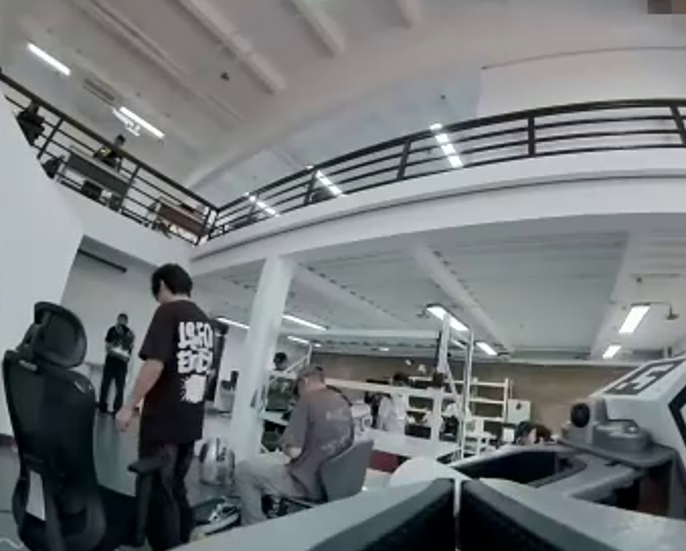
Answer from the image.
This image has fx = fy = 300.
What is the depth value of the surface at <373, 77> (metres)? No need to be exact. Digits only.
4.47
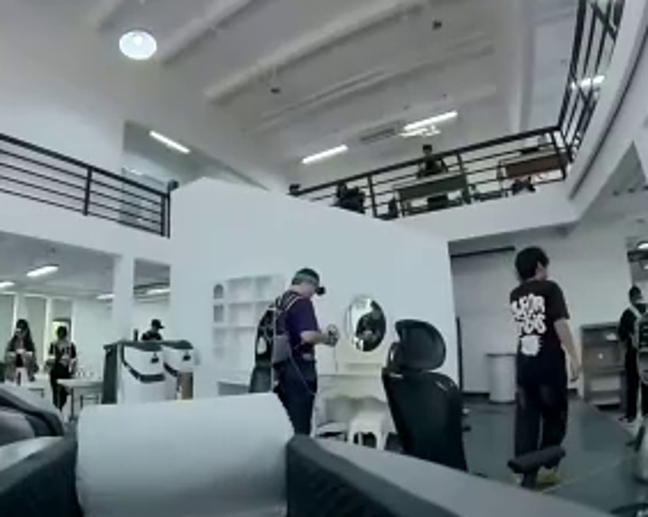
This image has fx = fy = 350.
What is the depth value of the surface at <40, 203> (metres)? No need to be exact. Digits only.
3.26
